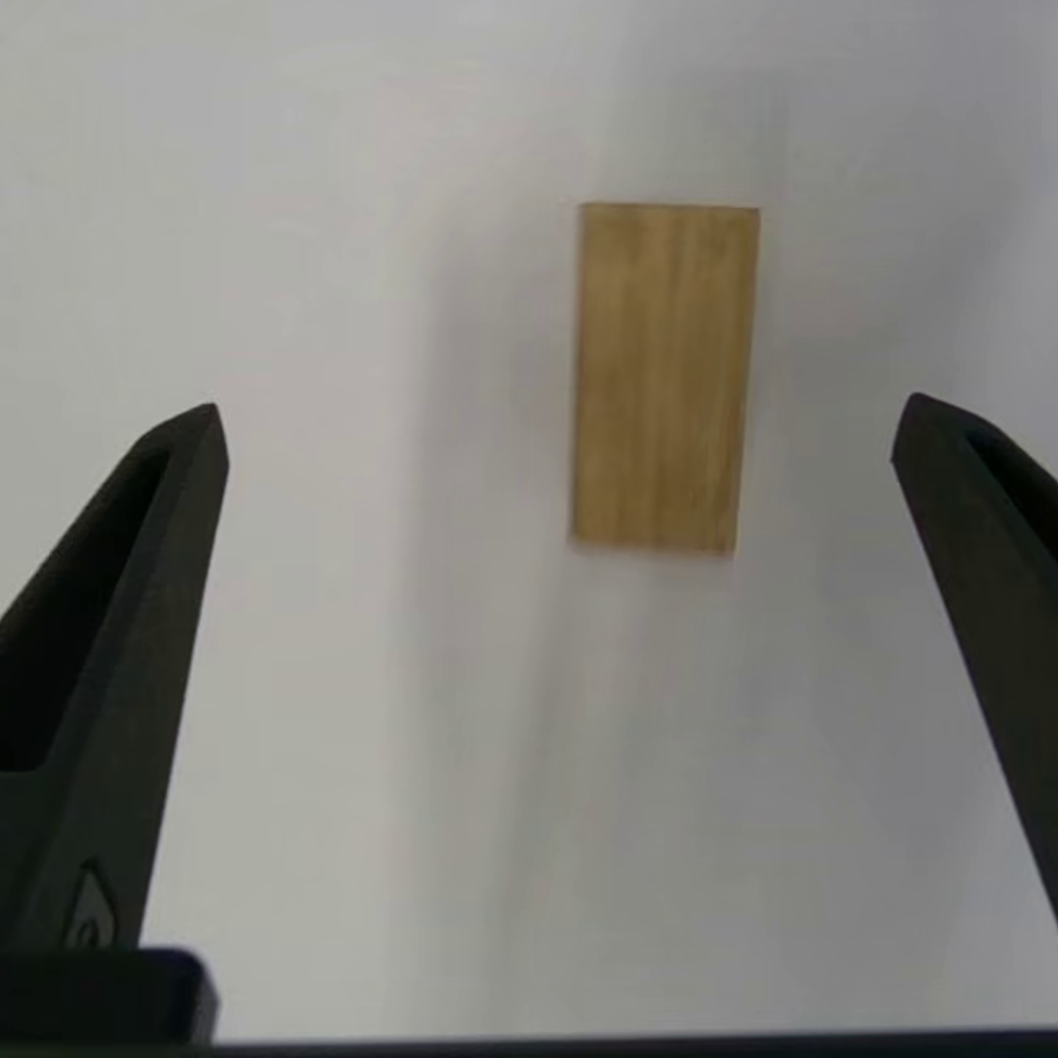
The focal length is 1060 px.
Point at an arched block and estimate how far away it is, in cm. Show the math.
Position in the image: (667, 376)
Opposite edges: (648, 550), (671, 204)
Apparent size = √((671 - 648)² + (550 - 204)²) = 347 px
Actual size ≈ 5.8 cm
Distance from the camera = focal length · actual size / apparent size = 1060 · 5.8 / 347 = 17.7 cm
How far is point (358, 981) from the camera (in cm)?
25.6
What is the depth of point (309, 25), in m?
0.200
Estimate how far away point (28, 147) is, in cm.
21.3
